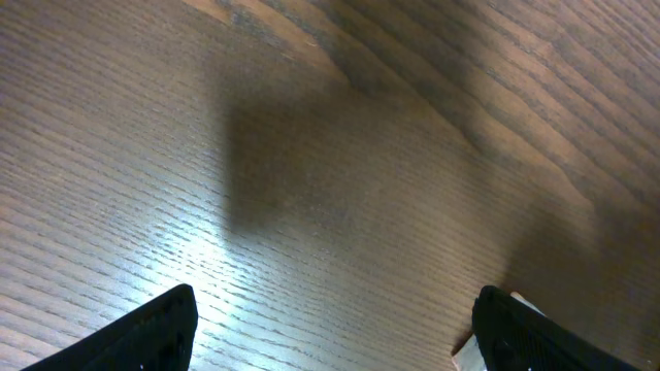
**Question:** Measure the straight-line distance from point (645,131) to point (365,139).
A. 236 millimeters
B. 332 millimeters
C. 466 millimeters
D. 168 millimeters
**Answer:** D

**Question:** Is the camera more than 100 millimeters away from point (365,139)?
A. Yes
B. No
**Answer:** A

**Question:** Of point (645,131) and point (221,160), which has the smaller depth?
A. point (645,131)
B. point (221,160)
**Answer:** B

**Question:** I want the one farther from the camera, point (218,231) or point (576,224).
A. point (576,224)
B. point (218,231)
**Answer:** A

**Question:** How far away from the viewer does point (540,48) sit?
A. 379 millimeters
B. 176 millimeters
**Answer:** B

